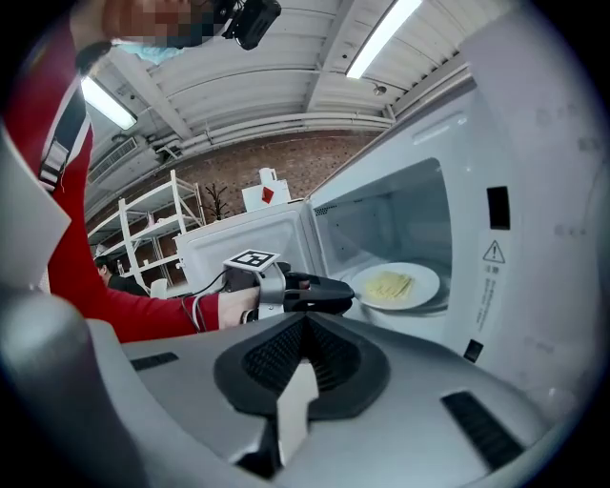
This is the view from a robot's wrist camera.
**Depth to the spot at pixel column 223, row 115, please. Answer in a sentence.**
The spot at pixel column 223, row 115 has a depth from the camera of 147.9 centimetres.

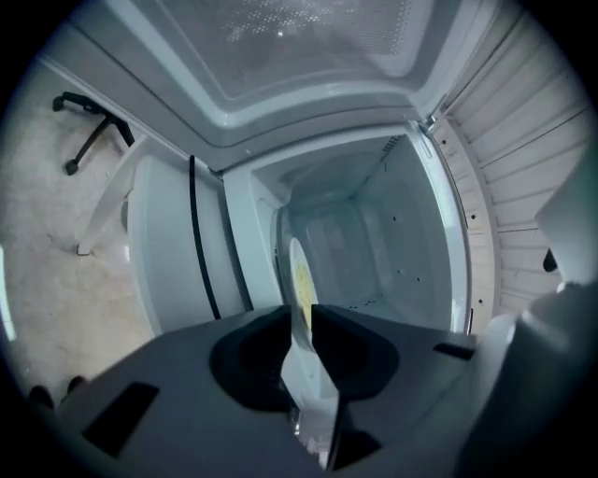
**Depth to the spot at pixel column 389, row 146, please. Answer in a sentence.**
The spot at pixel column 389, row 146 has a depth from the camera of 12.6 centimetres.

